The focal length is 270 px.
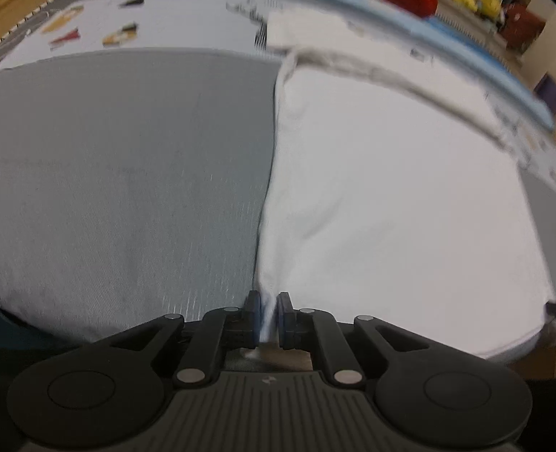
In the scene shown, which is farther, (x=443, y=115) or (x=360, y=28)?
(x=360, y=28)

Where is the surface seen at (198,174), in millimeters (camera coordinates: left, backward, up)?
(64, -208, 42)

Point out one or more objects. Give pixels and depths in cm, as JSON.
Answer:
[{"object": "grey cloth", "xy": [126, 165], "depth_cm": 19.8}, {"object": "printed play mat", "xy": [152, 25], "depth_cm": 30.2}, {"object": "white garment", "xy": [386, 194], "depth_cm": 23.8}]

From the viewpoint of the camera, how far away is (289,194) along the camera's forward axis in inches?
8.46

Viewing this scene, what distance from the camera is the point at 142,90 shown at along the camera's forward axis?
0.237 metres

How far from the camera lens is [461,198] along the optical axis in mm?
267

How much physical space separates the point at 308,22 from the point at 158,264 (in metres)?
0.473

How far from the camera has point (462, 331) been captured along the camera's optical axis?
0.630ft

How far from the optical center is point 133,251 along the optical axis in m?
0.172

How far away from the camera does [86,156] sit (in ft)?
0.633

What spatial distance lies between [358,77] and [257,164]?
0.223 meters

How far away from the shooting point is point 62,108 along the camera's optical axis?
208 mm

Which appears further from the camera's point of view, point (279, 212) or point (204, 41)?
point (204, 41)

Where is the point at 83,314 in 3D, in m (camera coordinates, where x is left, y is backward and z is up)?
(0.136, -0.145, -0.061)

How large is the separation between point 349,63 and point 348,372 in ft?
1.319

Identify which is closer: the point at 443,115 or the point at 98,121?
the point at 98,121

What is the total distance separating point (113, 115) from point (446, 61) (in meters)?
0.744

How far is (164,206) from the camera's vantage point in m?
0.191
